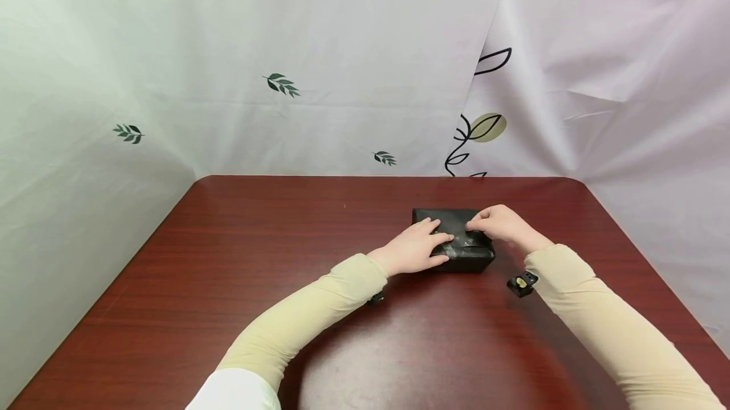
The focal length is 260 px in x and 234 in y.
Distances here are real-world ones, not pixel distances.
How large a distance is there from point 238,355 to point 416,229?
0.998ft

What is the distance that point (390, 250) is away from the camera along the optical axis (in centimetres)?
38.6

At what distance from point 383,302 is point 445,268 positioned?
0.427ft

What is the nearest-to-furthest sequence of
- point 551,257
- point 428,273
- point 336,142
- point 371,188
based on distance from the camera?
point 551,257 → point 428,273 → point 336,142 → point 371,188

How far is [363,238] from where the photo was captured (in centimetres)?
54.6

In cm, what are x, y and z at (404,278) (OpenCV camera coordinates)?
(6.3, 14.9, 48.6)

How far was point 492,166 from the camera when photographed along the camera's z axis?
25.46 inches

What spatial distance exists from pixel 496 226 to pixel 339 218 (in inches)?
12.71

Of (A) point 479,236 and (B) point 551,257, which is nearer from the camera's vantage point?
(B) point 551,257

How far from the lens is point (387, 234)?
55.4 centimetres

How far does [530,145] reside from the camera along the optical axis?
60.4 cm

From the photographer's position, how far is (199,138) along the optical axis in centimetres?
58.8

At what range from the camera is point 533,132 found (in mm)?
580

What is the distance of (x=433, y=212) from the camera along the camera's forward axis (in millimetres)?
511

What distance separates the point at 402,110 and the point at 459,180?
27.0 centimetres

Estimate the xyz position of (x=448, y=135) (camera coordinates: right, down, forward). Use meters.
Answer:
(0.171, -0.171, 0.580)

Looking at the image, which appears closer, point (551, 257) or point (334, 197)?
point (551, 257)

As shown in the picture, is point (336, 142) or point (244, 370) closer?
point (244, 370)

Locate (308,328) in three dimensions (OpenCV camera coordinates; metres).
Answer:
(-0.075, 0.164, 0.316)

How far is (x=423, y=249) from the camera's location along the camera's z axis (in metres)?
0.40

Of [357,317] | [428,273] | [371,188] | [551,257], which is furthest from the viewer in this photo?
[371,188]

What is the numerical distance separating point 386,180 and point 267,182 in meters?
0.32

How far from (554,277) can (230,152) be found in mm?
689
